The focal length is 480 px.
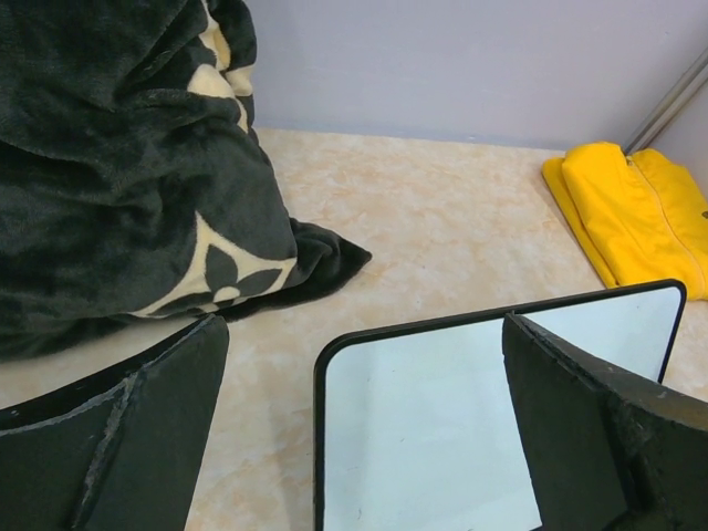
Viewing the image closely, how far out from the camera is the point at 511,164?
766mm

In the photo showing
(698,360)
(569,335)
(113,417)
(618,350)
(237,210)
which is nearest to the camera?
(113,417)

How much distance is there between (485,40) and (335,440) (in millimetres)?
581

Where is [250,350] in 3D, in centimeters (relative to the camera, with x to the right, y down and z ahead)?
(-9.5, 7.8, 44.4)

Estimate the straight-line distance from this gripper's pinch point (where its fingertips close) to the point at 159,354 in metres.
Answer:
0.06

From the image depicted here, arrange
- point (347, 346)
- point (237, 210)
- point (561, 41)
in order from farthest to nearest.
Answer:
1. point (561, 41)
2. point (237, 210)
3. point (347, 346)

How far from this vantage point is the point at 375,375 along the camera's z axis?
0.839 feet

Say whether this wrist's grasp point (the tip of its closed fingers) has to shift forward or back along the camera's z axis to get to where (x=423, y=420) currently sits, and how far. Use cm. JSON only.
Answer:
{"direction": "forward", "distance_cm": 13.0}

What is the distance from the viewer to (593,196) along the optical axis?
2.202ft

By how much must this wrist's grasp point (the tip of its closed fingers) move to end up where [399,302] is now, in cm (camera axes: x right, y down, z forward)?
(4.8, 2.1, 37.8)

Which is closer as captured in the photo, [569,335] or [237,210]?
[569,335]

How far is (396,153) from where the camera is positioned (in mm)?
699

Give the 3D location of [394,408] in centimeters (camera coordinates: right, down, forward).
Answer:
(2.3, 8.0, 26.8)

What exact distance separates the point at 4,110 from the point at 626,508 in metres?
0.31

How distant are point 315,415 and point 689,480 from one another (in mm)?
220

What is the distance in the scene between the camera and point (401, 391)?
0.870ft

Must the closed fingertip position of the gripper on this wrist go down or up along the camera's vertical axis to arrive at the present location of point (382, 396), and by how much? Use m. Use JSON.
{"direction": "down", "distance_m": 0.052}

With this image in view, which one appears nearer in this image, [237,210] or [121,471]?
[121,471]

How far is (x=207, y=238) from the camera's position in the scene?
1.217ft

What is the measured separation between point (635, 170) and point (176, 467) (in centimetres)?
84.0

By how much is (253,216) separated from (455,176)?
38.0 centimetres

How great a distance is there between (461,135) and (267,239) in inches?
18.05

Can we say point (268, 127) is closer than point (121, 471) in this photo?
No

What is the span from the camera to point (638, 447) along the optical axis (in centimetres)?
7.4

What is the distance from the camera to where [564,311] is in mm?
300

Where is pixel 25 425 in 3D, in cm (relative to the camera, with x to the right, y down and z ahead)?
(-4.6, 2.2, 6.7)

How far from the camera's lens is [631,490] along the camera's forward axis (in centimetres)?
7.6
